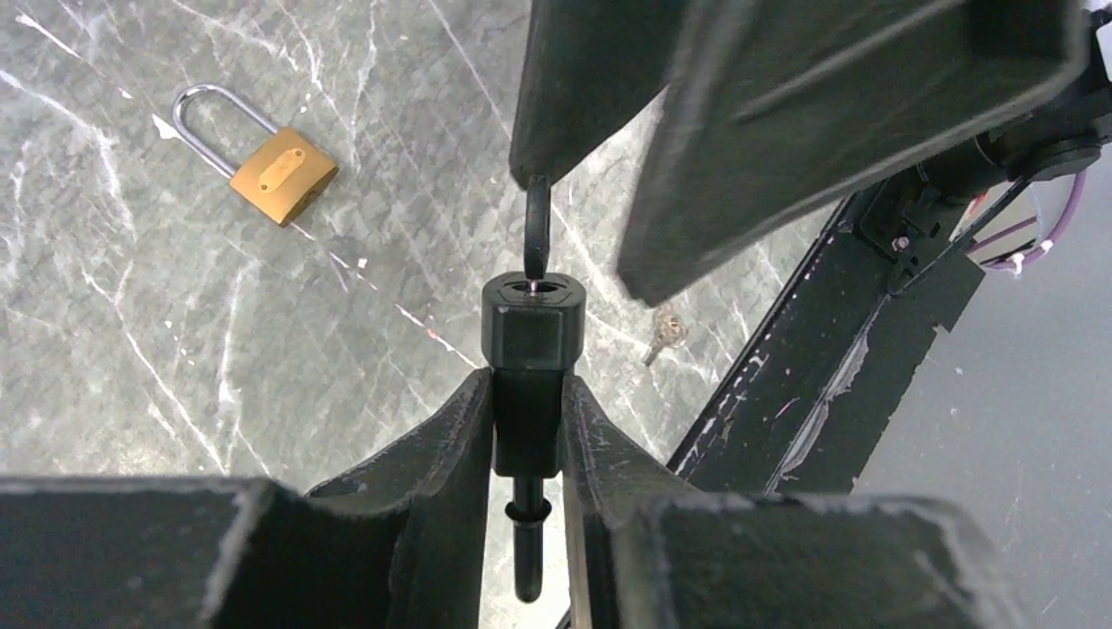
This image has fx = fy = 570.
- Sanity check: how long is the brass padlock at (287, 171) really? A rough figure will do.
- That's around 12 centimeters.
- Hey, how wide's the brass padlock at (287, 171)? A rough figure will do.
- I'd put it at 5 centimeters.
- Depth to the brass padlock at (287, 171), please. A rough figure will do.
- Close to 38 centimeters.
